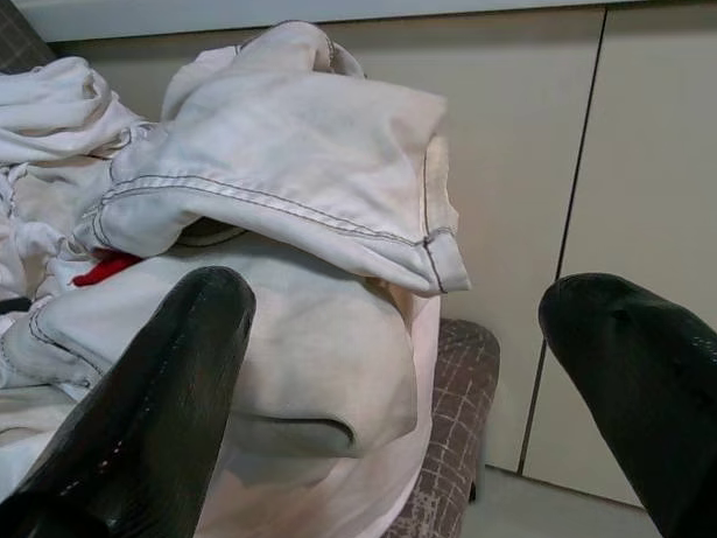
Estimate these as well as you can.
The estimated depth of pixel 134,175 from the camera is 20.8 centimeters.
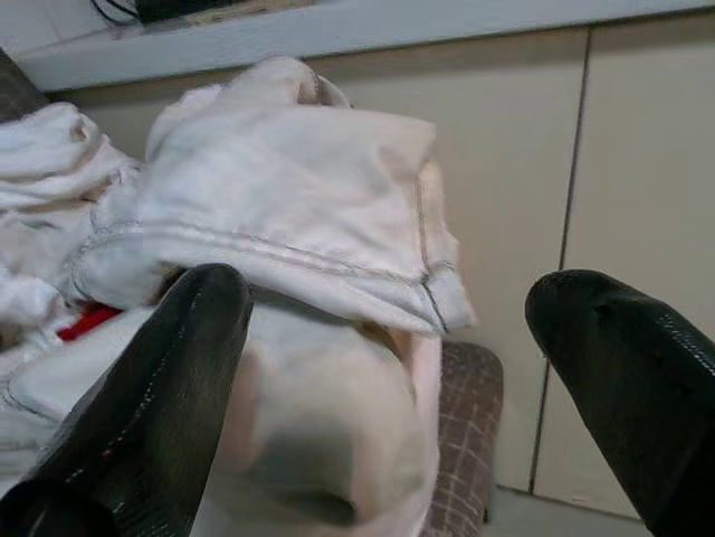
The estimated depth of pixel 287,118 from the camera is 20.2 centimeters.
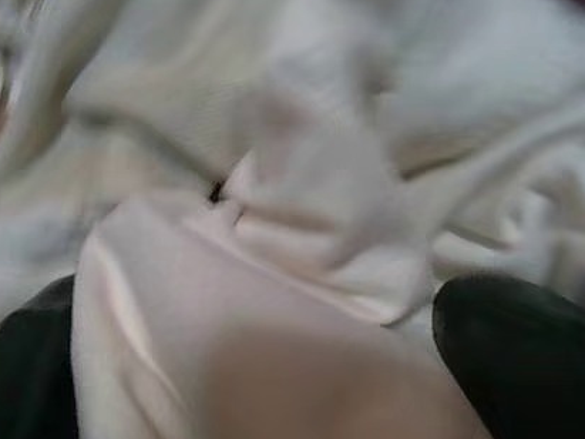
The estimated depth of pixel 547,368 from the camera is 8.0 centimeters.
